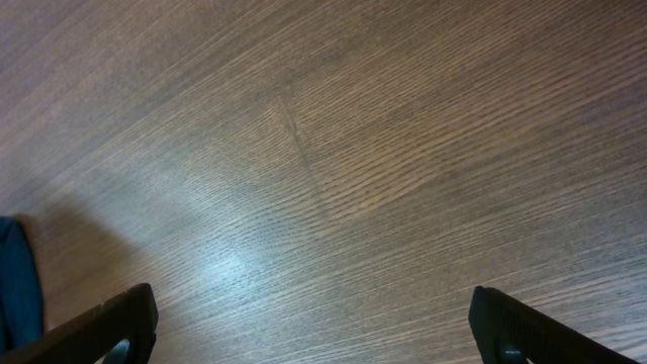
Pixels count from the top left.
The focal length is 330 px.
the navy cloth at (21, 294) lateral displacement relative to the gripper	28.2 cm to the left
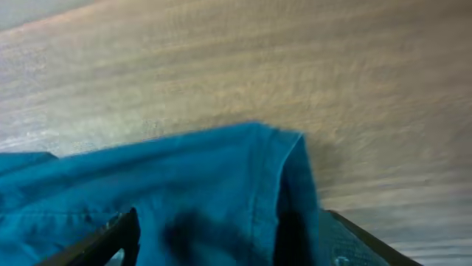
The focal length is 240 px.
the royal blue garment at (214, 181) lateral displacement relative to the gripper	1.1 cm to the left
